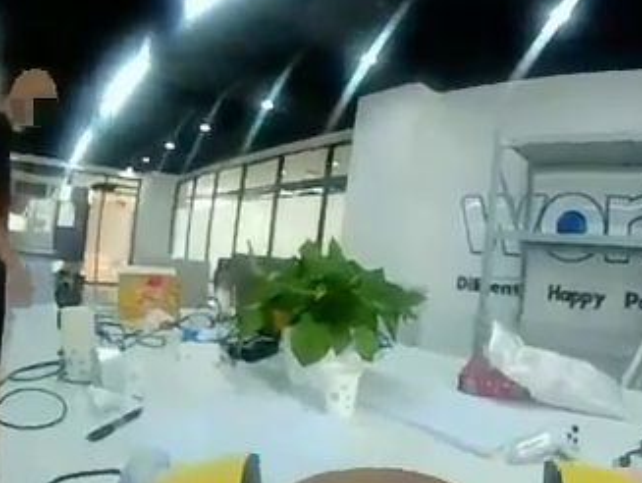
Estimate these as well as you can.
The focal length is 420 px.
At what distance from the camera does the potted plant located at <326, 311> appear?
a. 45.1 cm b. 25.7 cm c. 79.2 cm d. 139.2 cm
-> c.
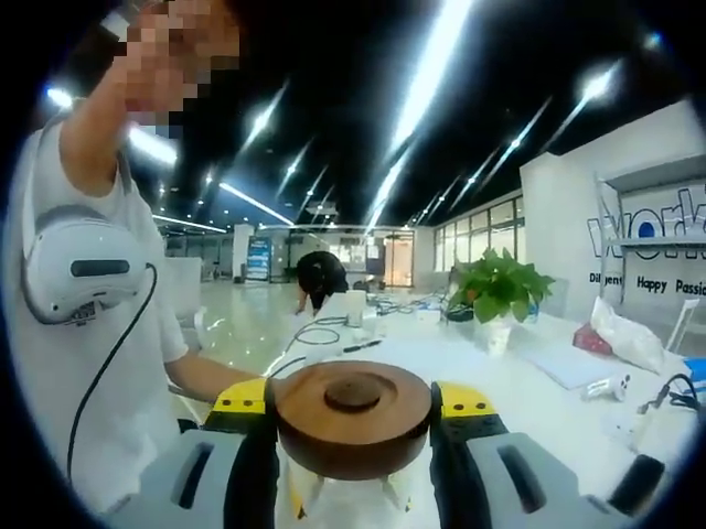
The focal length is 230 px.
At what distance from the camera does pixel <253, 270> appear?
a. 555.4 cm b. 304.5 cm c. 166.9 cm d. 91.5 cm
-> a.
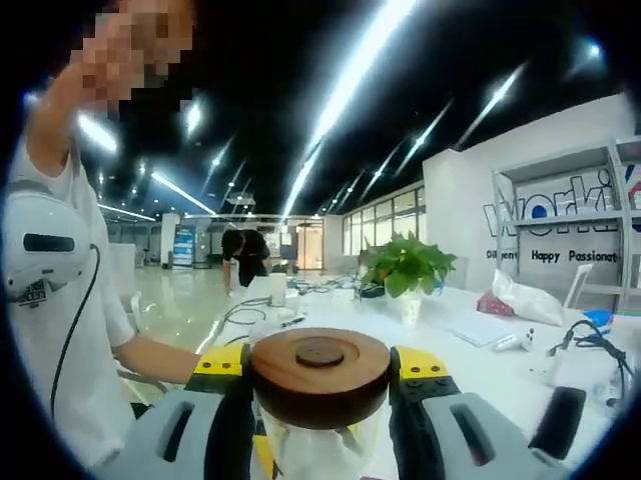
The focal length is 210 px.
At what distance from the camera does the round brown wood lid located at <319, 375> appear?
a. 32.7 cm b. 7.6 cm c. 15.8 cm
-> b.
